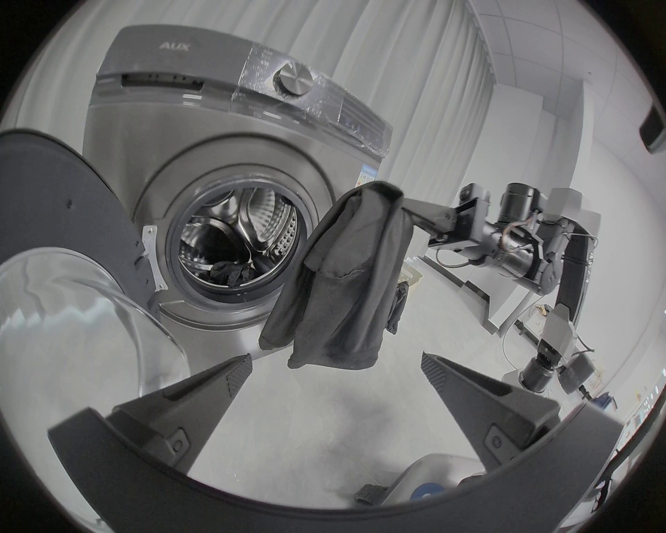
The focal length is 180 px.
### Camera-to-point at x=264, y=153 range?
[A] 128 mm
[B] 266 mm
[B] 266 mm

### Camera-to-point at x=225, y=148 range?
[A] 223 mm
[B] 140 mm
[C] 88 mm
[A] 223 mm

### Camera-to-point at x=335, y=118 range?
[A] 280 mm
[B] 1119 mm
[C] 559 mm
[A] 280 mm

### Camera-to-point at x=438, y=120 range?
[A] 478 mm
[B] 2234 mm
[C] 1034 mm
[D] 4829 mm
[C] 1034 mm

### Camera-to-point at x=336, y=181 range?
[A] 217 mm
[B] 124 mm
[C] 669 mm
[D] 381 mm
[D] 381 mm

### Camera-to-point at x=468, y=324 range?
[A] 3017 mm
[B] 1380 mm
[B] 1380 mm

